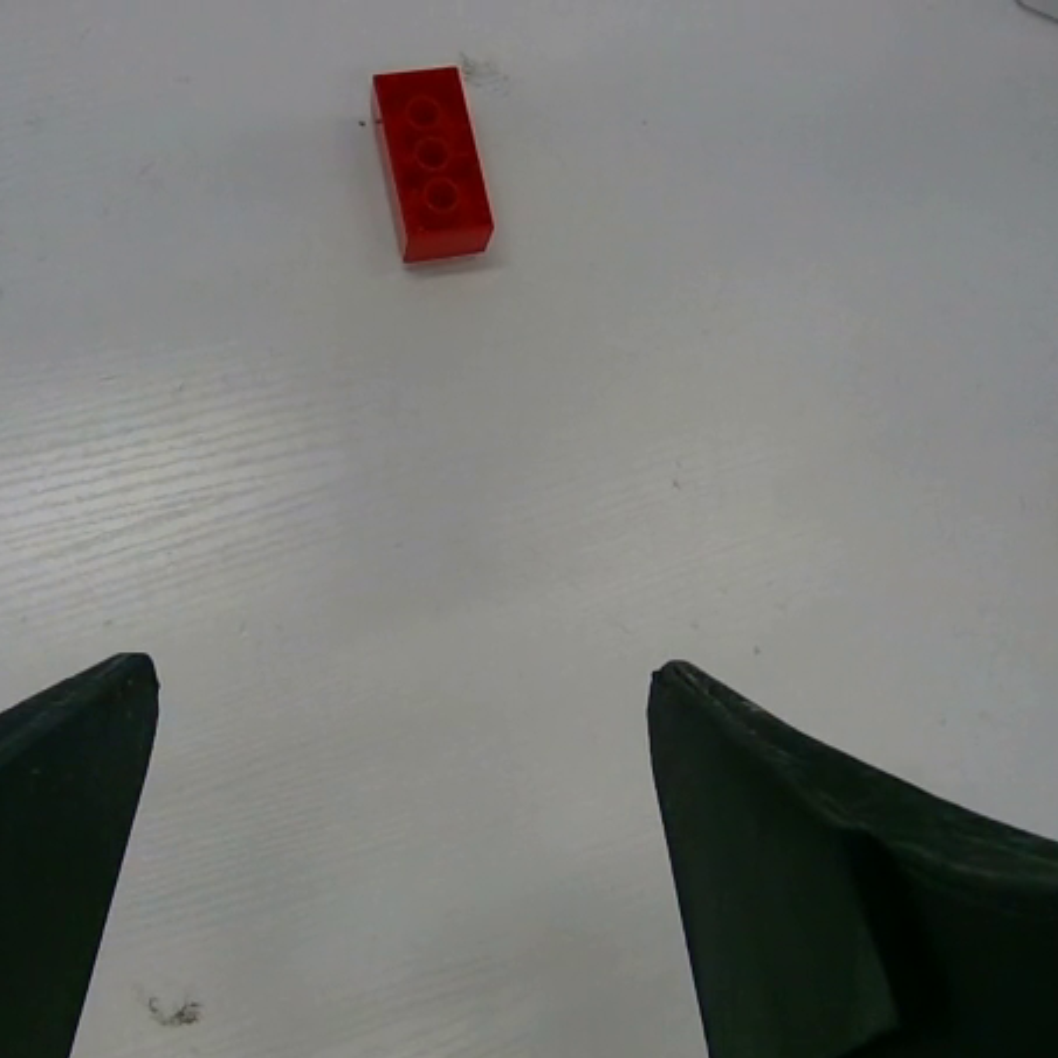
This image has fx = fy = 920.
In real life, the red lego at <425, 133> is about 3 in long.
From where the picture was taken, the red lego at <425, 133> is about 13 in away.
